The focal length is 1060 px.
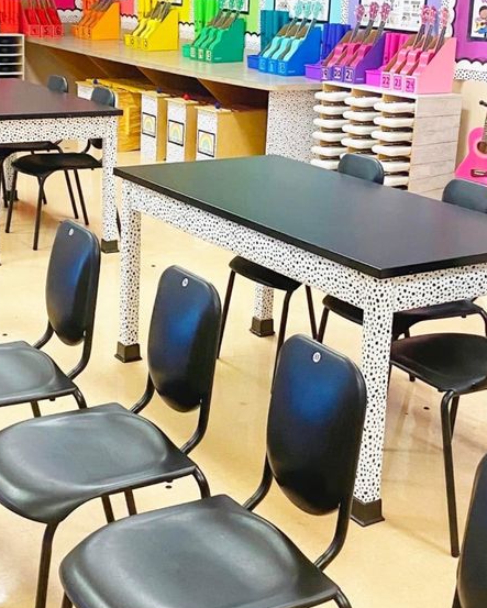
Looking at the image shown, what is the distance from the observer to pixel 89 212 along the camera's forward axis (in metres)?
6.54

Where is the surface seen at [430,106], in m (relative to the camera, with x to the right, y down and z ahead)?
(1.15, -1.22, 6.51)

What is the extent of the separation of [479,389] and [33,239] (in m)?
3.50

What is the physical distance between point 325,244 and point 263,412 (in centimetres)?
98

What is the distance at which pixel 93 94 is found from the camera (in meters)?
6.14

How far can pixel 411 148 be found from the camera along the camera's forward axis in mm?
6549

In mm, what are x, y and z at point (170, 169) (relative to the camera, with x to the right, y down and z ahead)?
(-278, -515, 4036)

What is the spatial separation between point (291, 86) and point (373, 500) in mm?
4426

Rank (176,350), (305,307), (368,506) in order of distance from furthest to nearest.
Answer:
(305,307), (368,506), (176,350)

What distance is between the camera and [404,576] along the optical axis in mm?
2874

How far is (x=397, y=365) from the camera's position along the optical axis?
3.16 metres

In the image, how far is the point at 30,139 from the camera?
17.5 feet

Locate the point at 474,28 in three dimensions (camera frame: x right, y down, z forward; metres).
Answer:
(1.44, -1.73, 6.60)

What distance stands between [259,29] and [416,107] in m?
2.26

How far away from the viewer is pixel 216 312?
8.15 ft

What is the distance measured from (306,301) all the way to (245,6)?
418 cm

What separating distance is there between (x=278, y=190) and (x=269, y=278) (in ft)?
1.11

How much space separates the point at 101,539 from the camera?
2104mm

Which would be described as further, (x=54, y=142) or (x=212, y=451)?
(x=54, y=142)

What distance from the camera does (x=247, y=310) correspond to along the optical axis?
4.89 m

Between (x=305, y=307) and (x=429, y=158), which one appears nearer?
(x=305, y=307)

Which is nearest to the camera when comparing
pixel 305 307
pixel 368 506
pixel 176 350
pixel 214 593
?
pixel 214 593

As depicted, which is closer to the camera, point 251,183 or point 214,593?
point 214,593
